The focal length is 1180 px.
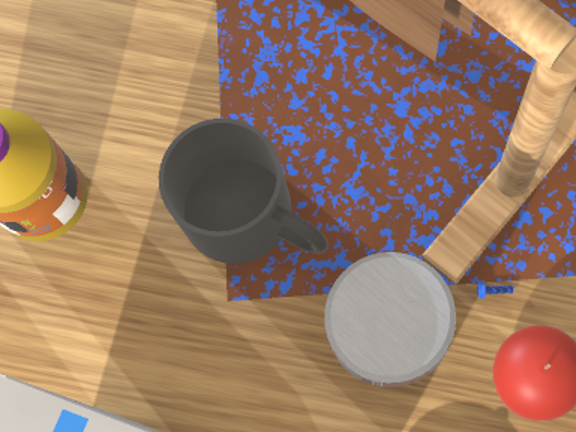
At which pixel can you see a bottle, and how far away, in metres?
(15, 174), 0.721 metres

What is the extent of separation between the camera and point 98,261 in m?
0.816

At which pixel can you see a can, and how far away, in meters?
(390, 318), 0.755 meters

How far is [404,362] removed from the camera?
0.748 meters

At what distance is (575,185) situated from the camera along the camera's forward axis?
80.3 centimetres

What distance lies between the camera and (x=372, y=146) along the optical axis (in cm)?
82.0
